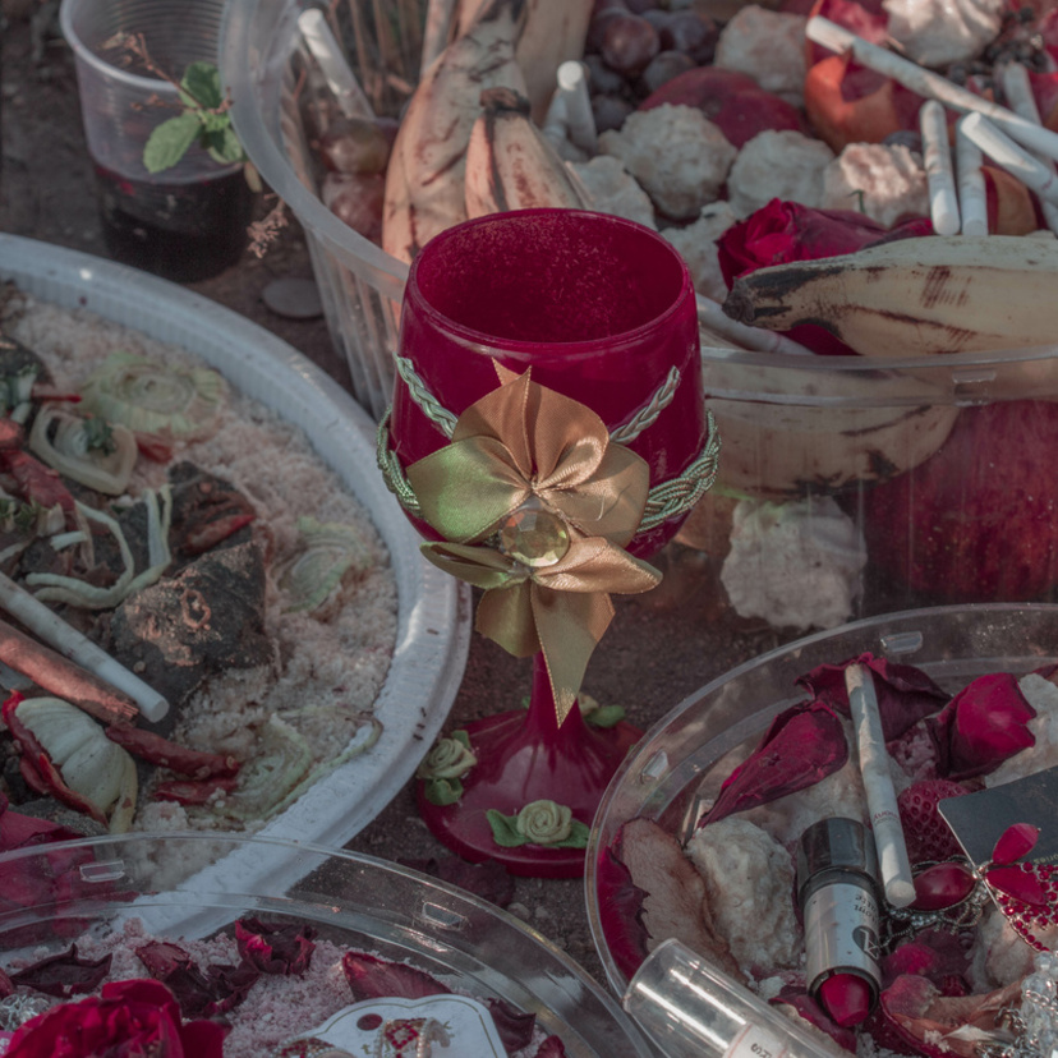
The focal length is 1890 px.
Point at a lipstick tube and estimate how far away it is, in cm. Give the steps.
Pixel: (841, 916)
Edges: (833, 817), (846, 1026)
Size in pixels = √((846 − 833)² + (1026 − 817)²) = 209 px
Actual size ≈ 4.9 cm
Distance from the camera = focal length × actual size ÷ size in pixels = 1890 × 4.9 ÷ 209 = 44.3 cm
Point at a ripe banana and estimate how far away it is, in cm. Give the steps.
Pixel: (515, 161)
Edges: (482, 92), (551, 206)
Size in pixels = √((551 − 482)² + (206 − 92)²) = 133 px
Actual size ≈ 4.2 cm
Distance from the camera = focal length × actual size ÷ size in pixels = 1890 × 4.2 ÷ 133 = 59.7 cm
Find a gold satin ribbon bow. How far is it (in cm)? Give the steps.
Pixel: (537, 523)
Edges: (498, 367), (575, 702)
Size in pixels = √((575 − 498)² + (702 − 367)²) = 344 px
Actual size ≈ 8.2 cm
Distance from the camera = focal length × actual size ÷ size in pixels = 1890 × 8.2 ÷ 344 = 45.1 cm
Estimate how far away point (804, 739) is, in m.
0.481
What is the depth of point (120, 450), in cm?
62.6
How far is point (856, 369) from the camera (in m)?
0.542
